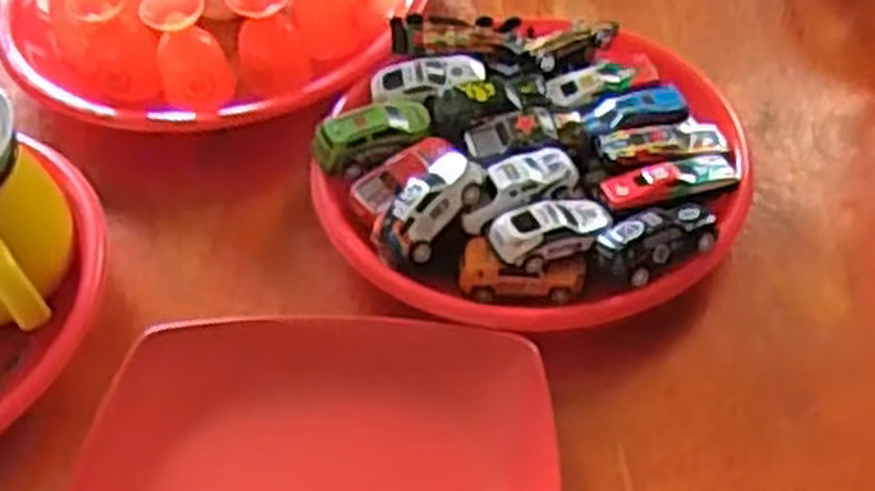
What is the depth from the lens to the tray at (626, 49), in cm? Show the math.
Edges: (364, 279), (738, 118)
Real size parallel to the image plane: about 21.9 cm
Size in the image = sqrt((738 - 364)^2 + (279 - 118)^2) = 407 px
Focal length: about 1000 px
Depth = focal length * real size / size in the image = 1000 * 21.9 / 407 = 53.8 cm
